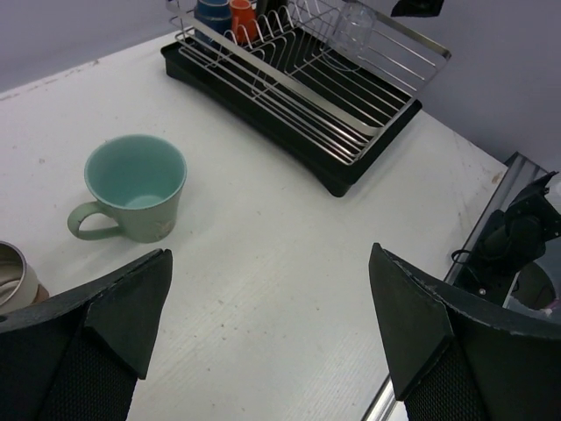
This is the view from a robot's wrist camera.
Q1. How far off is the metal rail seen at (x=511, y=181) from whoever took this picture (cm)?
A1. Looking through the camera, the metal rail seen at (x=511, y=181) is about 66.1 centimeters away.

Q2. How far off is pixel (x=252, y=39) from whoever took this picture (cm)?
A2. Looking through the camera, pixel (x=252, y=39) is about 64.4 centimeters away.

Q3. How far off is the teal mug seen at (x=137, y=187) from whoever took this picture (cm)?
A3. Looking through the camera, the teal mug seen at (x=137, y=187) is about 44.3 centimeters away.

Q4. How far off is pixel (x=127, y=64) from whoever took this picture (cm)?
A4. Looking through the camera, pixel (x=127, y=64) is about 62.4 centimeters away.

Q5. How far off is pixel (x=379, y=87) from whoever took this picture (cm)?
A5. Looking through the camera, pixel (x=379, y=87) is about 67.3 centimeters away.

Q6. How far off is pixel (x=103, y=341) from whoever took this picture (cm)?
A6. Looking through the camera, pixel (x=103, y=341) is about 9.3 centimeters away.

